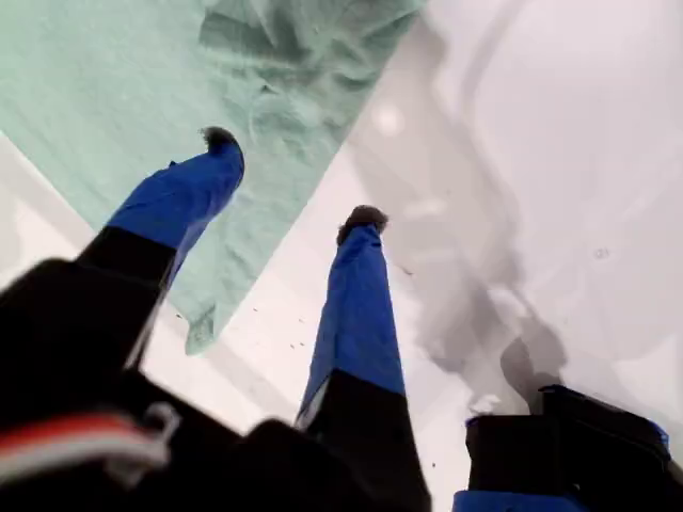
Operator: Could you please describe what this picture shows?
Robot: A black gripper with blue-wrapped fingers and dark tips reaches over a white surface, where a pale green cloth lies partly wrinkled and shadows fall to the right.
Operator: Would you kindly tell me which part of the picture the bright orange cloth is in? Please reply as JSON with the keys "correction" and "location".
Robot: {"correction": "The cloth is pale green, not bright orange.", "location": "upper left"}
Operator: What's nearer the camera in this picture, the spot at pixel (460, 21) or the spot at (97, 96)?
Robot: The spot at pixel (460, 21).
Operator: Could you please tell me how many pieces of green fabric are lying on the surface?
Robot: Just one.
